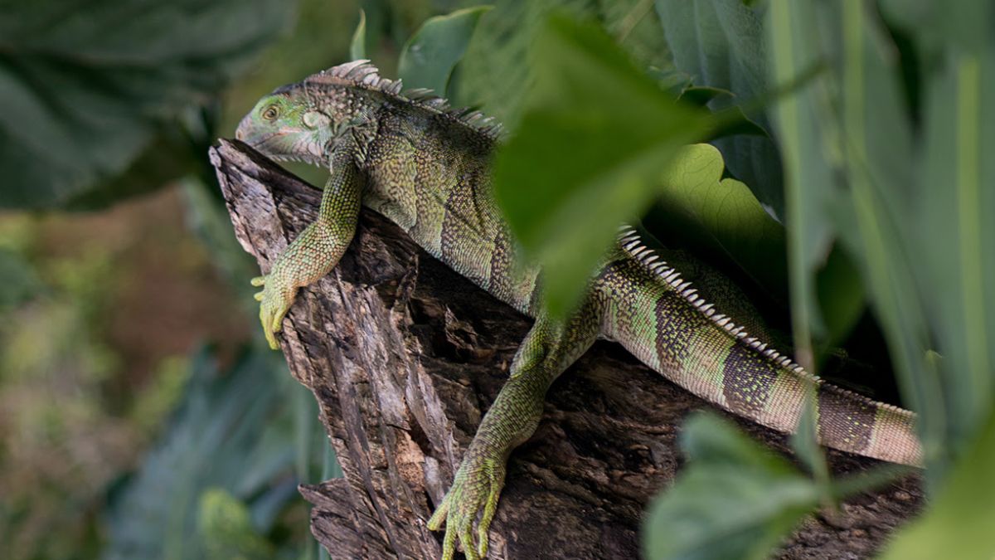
Can you estimate how wide the broken tree trunk actually is? Report lengths in millimeters. 164
Report the point-to-point distance between the broken tree trunk at (x=449, y=375) and the green iguana at (x=479, y=244). Report lengths in millimeters. 137
